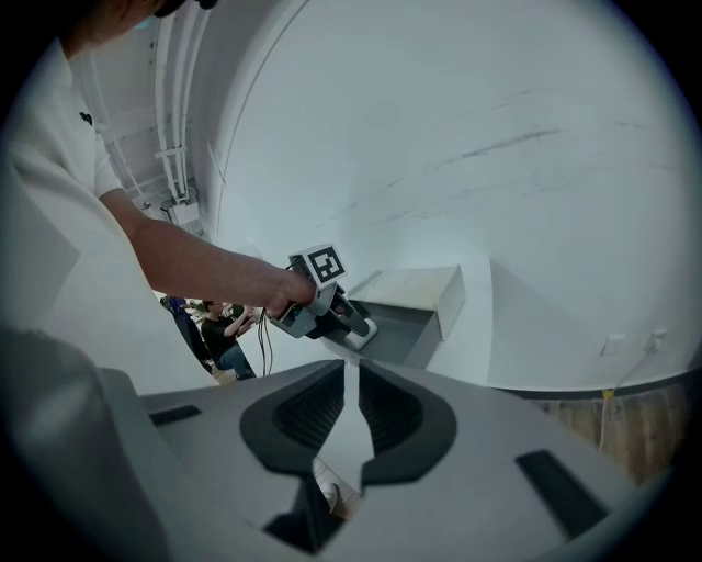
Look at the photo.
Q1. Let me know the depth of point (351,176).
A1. ~548 mm

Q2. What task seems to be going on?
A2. Using a hand-held gripper at an open box

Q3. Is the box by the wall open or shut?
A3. Open

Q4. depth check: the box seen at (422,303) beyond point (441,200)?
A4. no

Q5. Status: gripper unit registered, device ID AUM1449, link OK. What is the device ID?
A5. AUM1449

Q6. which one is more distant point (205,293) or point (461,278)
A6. point (461,278)

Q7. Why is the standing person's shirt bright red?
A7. The standing person's shirt is white, not red.

